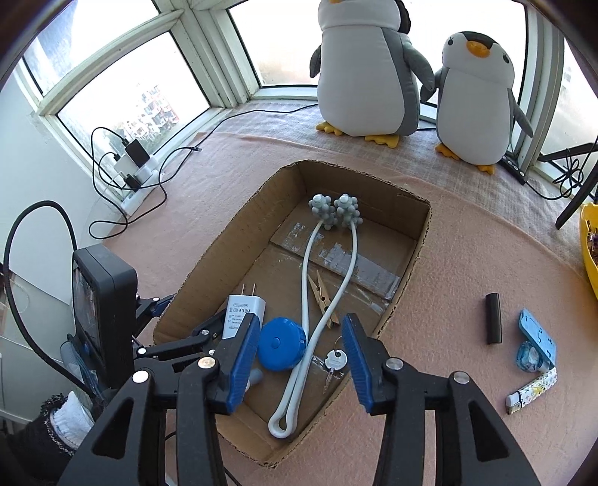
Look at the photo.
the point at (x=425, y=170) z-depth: 0.280 metres.
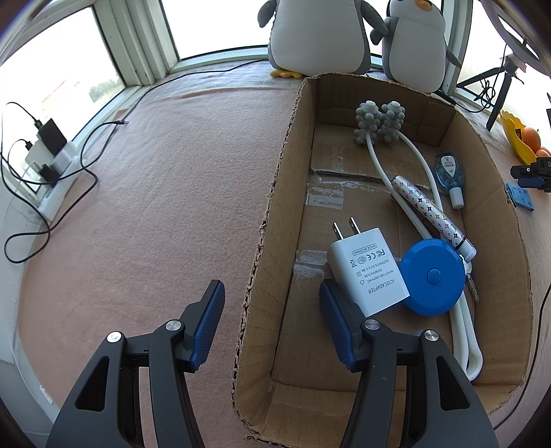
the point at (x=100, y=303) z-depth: 0.141 metres.
